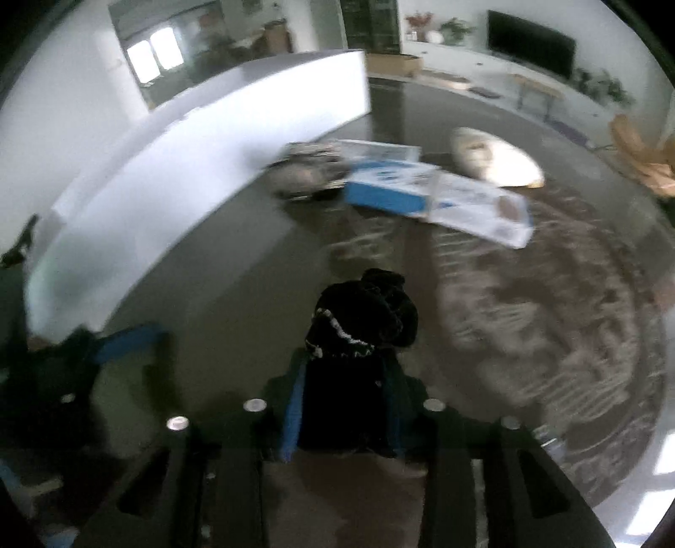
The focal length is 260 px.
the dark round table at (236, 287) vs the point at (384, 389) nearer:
point at (384, 389)
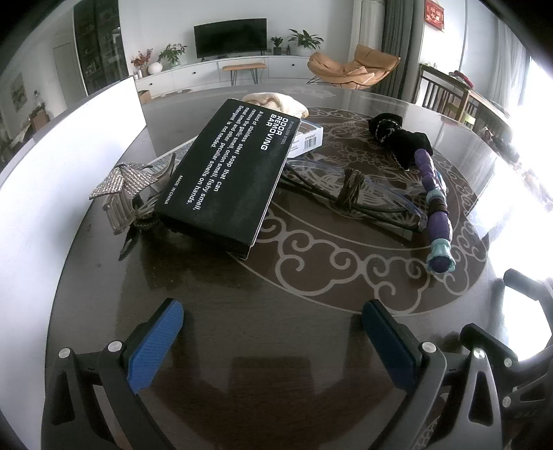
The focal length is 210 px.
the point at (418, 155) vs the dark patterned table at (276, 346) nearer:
dark patterned table at (276, 346)
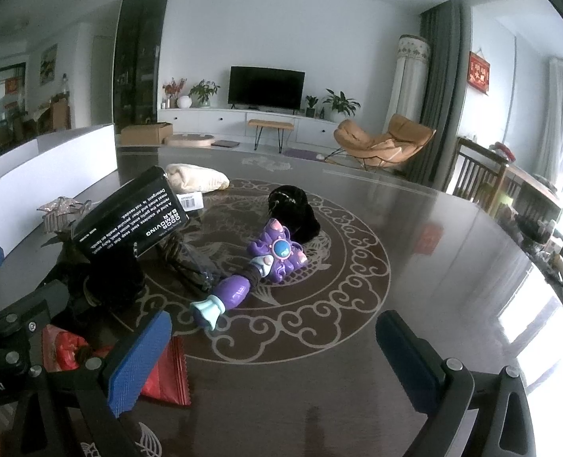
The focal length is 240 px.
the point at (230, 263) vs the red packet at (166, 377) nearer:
red packet at (166, 377)
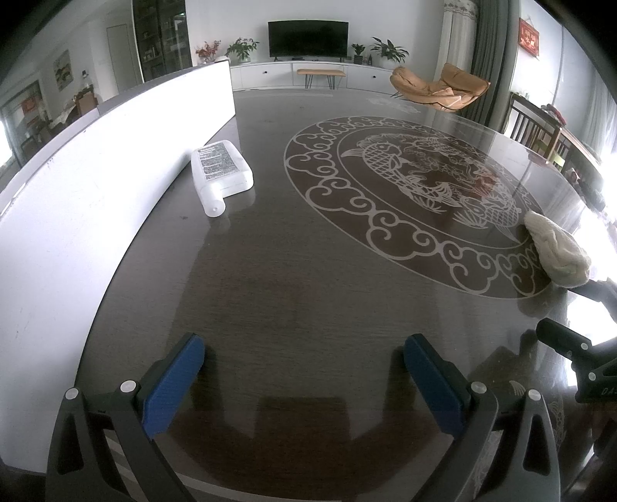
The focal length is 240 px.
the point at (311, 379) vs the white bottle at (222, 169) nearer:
point at (311, 379)
